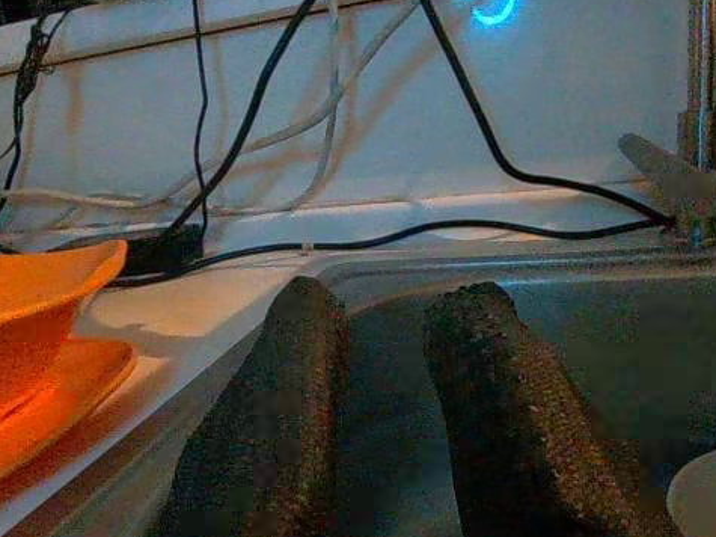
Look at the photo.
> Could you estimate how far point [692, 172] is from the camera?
Around 14.0 inches.
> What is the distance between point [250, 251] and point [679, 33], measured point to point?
Around 14.3 inches.
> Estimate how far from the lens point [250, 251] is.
Around 20.6 inches.
